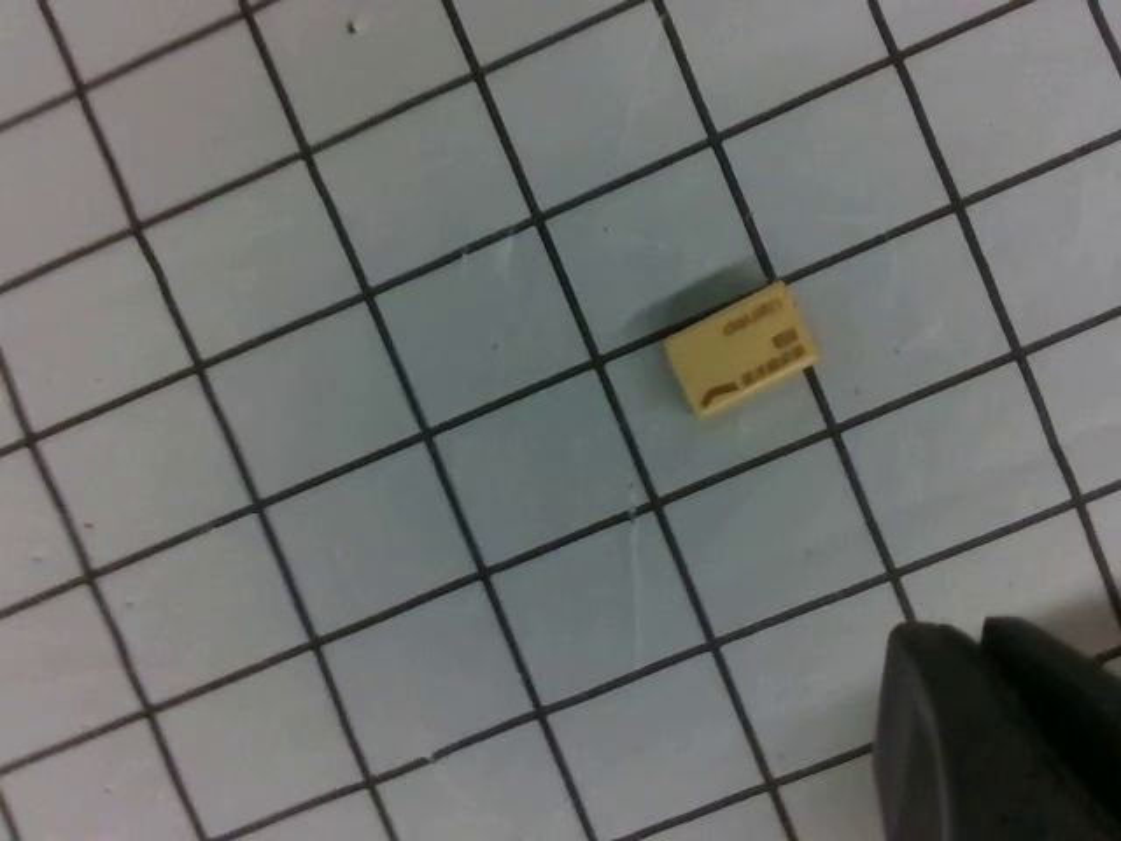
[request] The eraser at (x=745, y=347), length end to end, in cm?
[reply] Best guess, 3.4 cm.
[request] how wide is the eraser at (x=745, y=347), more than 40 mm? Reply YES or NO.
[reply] NO
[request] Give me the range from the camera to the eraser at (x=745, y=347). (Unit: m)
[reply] The depth is 0.268 m.
